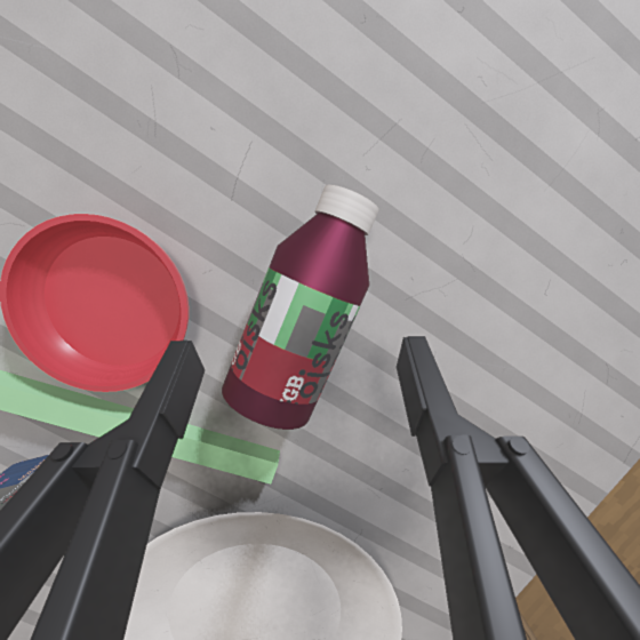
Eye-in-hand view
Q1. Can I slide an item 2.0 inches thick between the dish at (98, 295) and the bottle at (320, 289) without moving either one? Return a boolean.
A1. false

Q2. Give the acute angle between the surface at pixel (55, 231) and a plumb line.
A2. 18°

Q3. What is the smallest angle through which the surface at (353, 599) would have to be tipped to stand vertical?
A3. 69°

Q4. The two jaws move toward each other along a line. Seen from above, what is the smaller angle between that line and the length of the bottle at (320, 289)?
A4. 66°

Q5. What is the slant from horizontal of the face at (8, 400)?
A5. 0°

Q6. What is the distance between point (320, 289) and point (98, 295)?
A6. 5.4 inches

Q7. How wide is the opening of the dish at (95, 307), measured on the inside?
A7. 3.6 inches

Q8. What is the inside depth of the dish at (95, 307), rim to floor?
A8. 0.6 inches

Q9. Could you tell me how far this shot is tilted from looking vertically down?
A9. 11°

